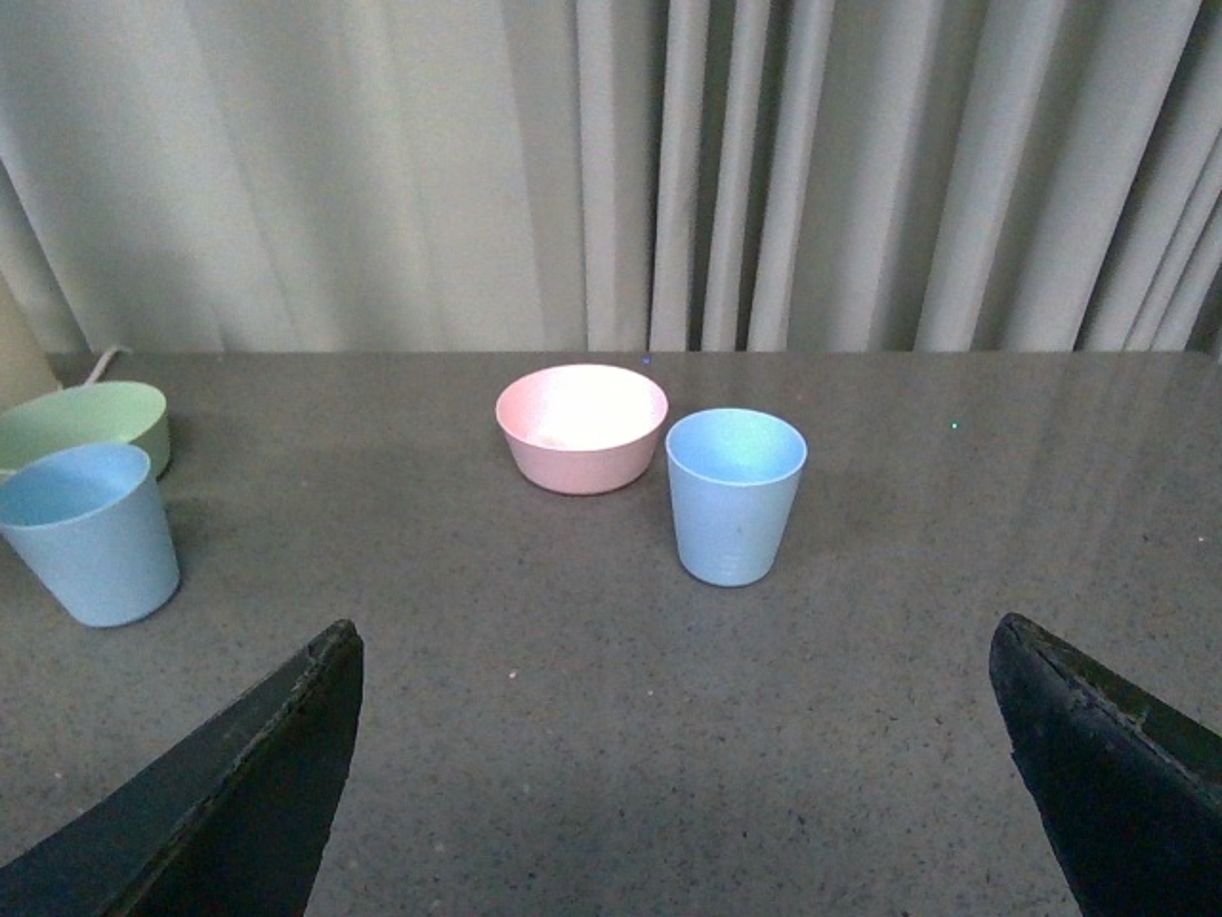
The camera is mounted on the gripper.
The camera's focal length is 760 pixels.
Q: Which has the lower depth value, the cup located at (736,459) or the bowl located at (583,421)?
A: Looks like the cup.
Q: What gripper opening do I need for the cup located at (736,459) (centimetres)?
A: About 6.5 centimetres.
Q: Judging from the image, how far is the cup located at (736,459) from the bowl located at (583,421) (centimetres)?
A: I get 16.7 centimetres.
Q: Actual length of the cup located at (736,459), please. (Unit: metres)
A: close to 0.103 metres
